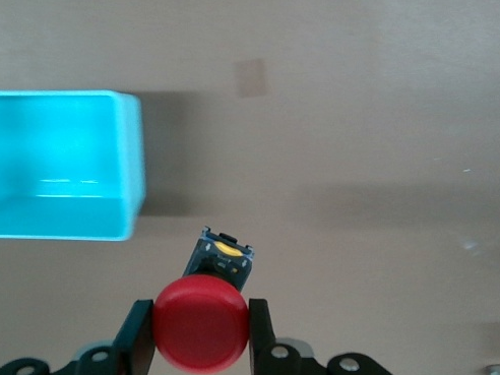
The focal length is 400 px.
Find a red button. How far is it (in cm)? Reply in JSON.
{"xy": [200, 323], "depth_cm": 14.6}
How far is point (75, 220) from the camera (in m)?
0.32
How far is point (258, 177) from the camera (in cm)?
34.1
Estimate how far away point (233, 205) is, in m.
0.35
